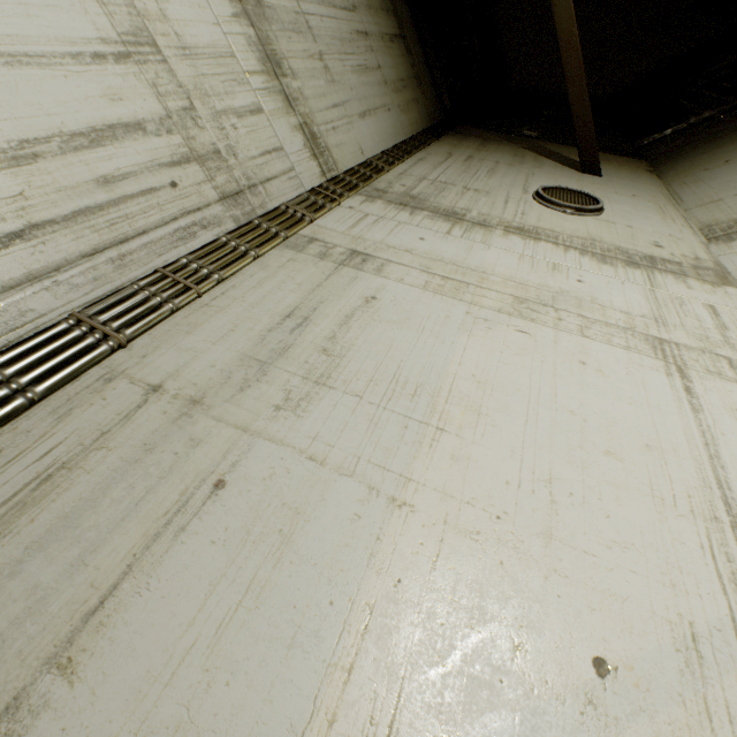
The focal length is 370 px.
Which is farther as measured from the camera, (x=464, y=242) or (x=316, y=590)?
(x=464, y=242)

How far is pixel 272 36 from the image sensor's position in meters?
3.67

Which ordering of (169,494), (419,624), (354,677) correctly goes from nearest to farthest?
(354,677) < (419,624) < (169,494)

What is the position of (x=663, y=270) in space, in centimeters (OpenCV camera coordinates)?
(271, -90, 338)

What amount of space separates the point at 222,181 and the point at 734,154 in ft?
24.3

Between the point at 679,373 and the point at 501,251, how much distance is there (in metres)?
1.66

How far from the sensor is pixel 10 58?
1920mm

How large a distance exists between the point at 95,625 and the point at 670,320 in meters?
3.60

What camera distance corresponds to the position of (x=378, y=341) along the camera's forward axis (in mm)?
2170

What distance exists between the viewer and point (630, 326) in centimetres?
259

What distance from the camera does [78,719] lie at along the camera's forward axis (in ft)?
3.05

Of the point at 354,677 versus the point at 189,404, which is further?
the point at 189,404

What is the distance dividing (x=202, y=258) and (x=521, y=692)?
106 inches

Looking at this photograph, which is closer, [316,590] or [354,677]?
[354,677]

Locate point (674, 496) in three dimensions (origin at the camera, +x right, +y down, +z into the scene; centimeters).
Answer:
(132, 56, 160)

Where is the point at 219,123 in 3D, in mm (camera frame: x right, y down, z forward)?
(-1200, -1969, 2965)

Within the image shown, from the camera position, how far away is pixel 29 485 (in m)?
1.34

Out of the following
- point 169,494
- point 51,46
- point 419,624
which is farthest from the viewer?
point 51,46

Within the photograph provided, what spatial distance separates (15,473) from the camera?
1.37 metres

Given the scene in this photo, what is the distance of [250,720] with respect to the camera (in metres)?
0.96

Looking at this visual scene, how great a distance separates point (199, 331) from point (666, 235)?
4865mm

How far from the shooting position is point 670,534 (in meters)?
1.46

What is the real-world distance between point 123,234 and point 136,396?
3.86 ft
